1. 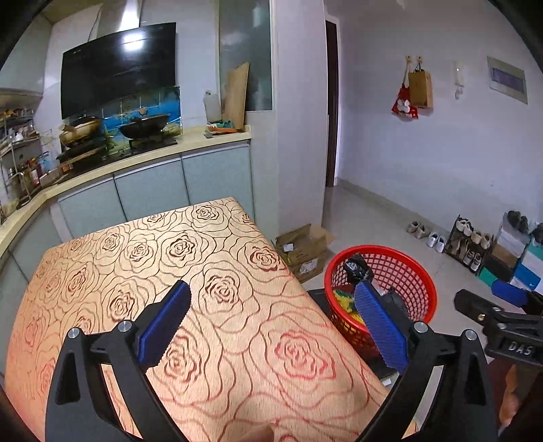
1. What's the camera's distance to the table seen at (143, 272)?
About 0.323 m
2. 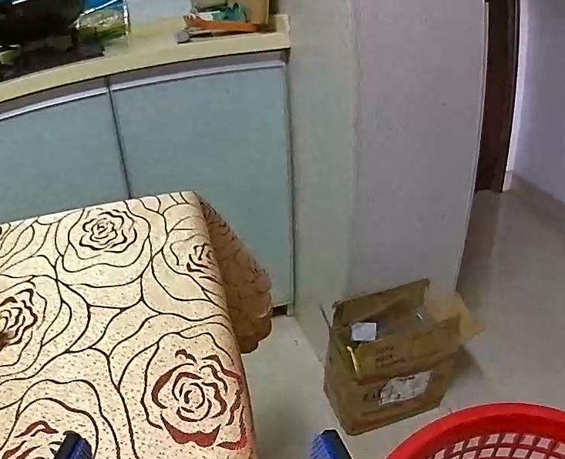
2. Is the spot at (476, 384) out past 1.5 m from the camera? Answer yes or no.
No
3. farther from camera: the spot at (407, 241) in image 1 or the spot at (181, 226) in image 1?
The spot at (407, 241) in image 1
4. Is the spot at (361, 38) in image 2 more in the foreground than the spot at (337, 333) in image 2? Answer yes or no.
Yes
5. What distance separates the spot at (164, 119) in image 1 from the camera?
About 0.971 m
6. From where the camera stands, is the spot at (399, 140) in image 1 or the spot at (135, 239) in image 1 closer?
The spot at (135, 239) in image 1
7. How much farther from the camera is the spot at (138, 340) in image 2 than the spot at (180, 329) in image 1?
0.053 m
